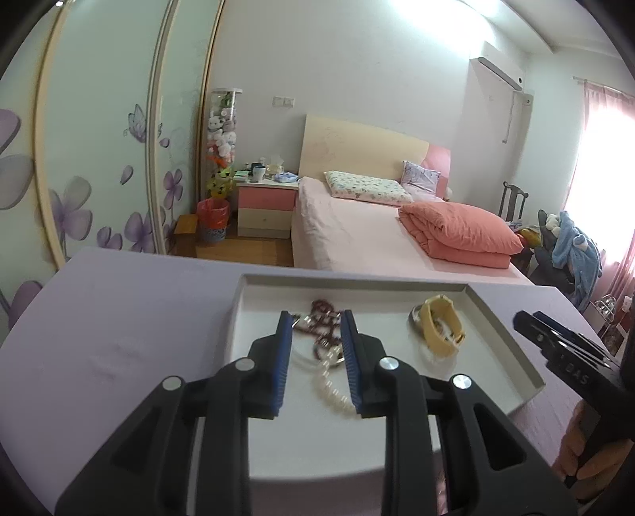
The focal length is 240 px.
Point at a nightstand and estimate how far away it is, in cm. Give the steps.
Location: (265, 203)
Opposite edges: (266, 238), (268, 179)
Apparent size = sqrt((268 - 266)^2 + (238 - 179)^2) = 59 px
Real size: about 46.8 cm
Depth = focal length * real size / apparent size = 240 * 46.8 / 59 = 190.4 cm
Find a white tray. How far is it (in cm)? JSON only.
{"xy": [309, 441], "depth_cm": 14.9}
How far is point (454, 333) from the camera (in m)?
0.248
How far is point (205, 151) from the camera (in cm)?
175.7
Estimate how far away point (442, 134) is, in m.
2.000
